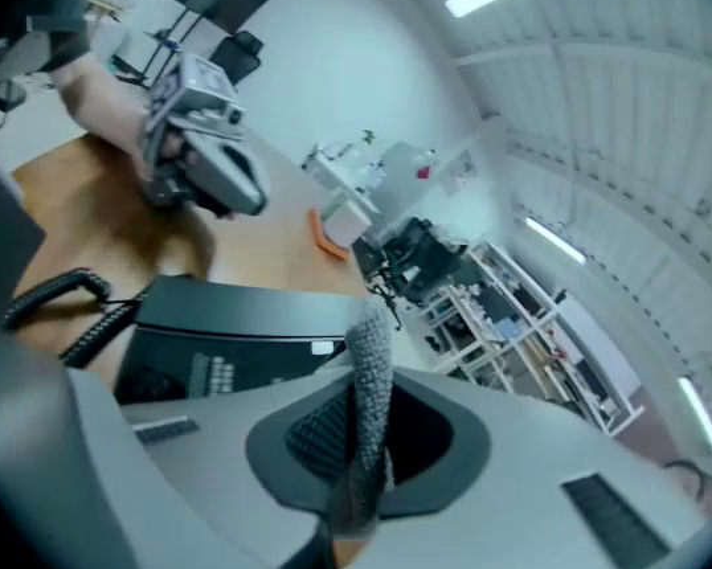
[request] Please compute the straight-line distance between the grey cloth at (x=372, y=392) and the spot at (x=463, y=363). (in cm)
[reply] 312.4
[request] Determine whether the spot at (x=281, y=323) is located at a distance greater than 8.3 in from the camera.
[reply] No
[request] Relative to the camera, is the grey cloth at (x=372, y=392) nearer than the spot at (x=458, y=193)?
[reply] Yes
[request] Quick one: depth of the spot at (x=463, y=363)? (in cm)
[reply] 256.9
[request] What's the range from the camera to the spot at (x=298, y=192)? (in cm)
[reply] 55.1
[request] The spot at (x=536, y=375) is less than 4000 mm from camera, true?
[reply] Yes
